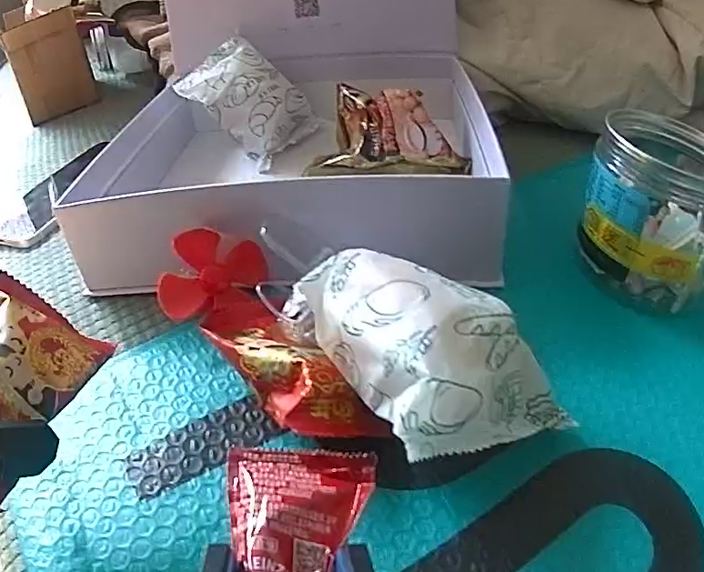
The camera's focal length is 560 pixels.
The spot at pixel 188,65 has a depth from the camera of 16.7 in.
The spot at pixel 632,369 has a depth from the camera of 9.1 in.
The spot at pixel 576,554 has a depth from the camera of 6.6 in.
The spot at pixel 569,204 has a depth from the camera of 13.3 in.
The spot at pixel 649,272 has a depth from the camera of 9.6 in.
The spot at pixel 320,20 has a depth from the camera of 15.9 in.
